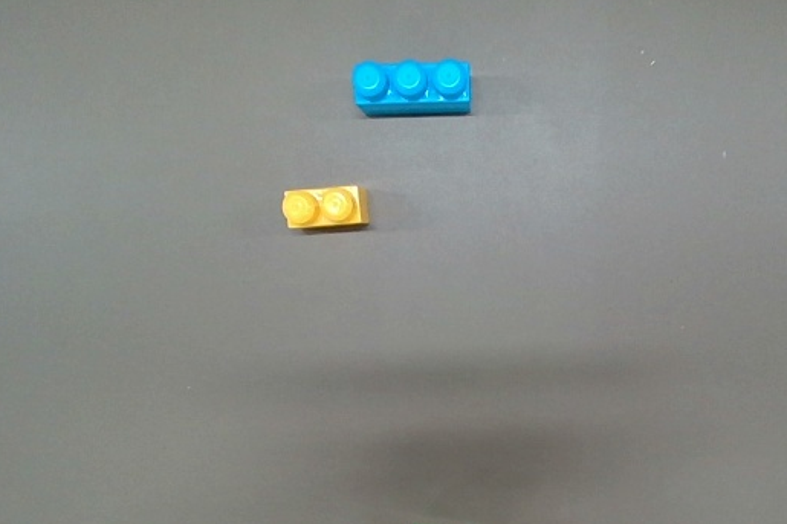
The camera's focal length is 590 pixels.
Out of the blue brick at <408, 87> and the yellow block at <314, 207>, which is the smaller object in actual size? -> yellow block
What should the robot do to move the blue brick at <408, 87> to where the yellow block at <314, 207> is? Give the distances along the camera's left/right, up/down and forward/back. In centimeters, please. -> 8.3 to the left, 9.0 down, 2.8 forward
